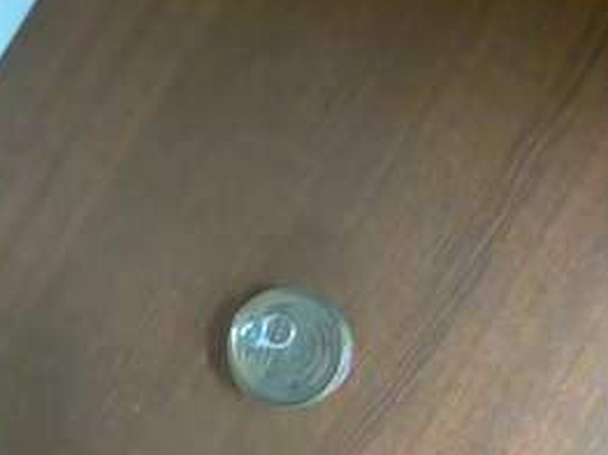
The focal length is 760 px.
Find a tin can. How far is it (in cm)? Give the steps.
Location: (291, 340)
Endpoints: (233, 325), (346, 375)
Size in pixels = √((346 - 233)² + (375 - 325)²) = 124 px
Actual size ≈ 7.8 cm
Distance = focal length × actual size / size in pixels = 760 × 7.8 / 124 = 47.8 cm
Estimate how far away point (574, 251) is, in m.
0.480
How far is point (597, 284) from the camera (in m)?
0.474
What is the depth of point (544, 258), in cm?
48.3
